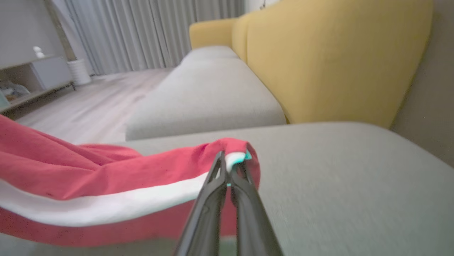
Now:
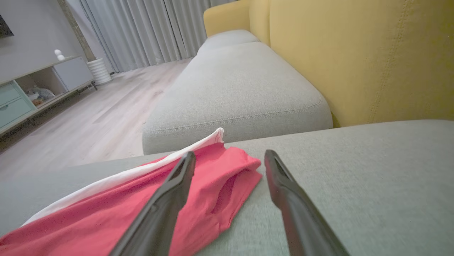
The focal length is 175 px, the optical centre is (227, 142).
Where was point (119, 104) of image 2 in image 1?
[99, 106]
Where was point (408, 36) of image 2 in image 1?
[331, 63]
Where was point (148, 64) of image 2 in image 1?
[131, 69]
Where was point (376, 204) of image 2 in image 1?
[286, 164]
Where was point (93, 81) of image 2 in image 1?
[71, 82]
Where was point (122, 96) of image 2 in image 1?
[103, 98]
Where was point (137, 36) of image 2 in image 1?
[122, 41]
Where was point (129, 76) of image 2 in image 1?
[110, 79]
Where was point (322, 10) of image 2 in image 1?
[281, 39]
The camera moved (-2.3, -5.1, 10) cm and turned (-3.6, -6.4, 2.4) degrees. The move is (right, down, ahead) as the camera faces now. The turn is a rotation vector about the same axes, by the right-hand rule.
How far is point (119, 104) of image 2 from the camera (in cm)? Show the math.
Match in image 1: (99, 106)
Lens distortion: small
With the camera's turn undone = (99, 106) rotated by (3.6, 6.4, -2.4) degrees = (124, 102)
Parallax in x = 124 - 119 = 5 px, too small to triangulate
Depth by eye ≈ 177.8 cm
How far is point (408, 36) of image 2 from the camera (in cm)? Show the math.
Match in image 1: (331, 63)
Lens distortion: too large to triangulate
Depth by eye ≈ 29.9 cm
